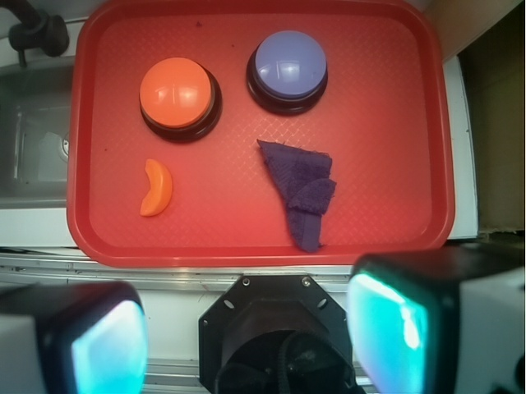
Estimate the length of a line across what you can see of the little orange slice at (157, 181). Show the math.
Real size ≈ 5.4 cm
Edge pixels: (154, 215), (160, 163)
Size in pixels = √((160 - 154)² + (215 - 163)²) = 52 px
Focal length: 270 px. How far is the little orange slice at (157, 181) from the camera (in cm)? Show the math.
Distance = focal length · real size / size in pixels = 270 · 5.4 / 52 = 28.0 cm
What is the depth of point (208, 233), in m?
0.285
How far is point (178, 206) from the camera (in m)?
0.286
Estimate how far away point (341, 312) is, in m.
0.263
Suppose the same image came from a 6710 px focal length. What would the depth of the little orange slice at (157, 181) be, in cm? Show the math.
Distance = focal length · real size / size in pixels = 6710 · 5.4 / 52 = 696.8 cm
